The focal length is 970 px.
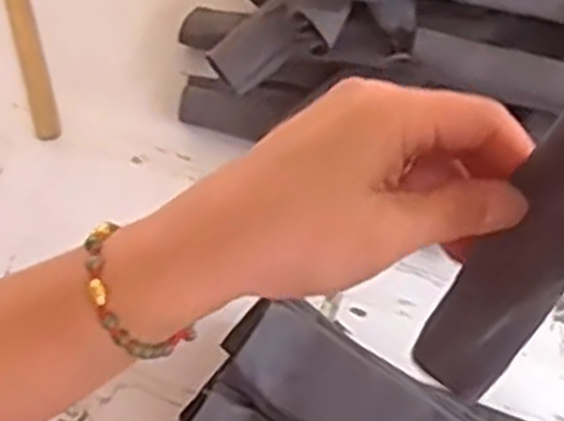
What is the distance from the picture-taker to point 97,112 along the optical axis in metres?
0.597

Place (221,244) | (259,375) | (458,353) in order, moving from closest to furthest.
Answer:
(221,244)
(458,353)
(259,375)

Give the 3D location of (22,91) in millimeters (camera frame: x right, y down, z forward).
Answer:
(-162, -74, 602)

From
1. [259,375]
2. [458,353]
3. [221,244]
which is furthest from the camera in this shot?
[259,375]

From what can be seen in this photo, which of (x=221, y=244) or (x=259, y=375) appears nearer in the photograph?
(x=221, y=244)

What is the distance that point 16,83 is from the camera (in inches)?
23.74

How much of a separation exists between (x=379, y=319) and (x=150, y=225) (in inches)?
10.19

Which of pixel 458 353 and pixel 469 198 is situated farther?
pixel 458 353

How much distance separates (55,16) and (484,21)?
10.72 inches

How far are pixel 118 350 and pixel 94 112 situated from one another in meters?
0.281

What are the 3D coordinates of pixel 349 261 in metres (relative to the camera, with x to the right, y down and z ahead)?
(0.023, 0.017, 0.328)

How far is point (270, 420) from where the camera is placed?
1.599 ft

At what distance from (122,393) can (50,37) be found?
0.767 ft

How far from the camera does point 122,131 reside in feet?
1.935

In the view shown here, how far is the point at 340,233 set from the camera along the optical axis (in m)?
0.324

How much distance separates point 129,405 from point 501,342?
243mm

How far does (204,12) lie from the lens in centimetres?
60.8

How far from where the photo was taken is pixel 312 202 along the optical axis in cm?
32.1

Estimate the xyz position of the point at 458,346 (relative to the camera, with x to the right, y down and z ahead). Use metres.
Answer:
(0.072, 0.055, 0.395)

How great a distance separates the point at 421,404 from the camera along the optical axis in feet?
1.554

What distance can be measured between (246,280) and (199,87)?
288 mm

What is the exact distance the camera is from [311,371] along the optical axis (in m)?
0.481
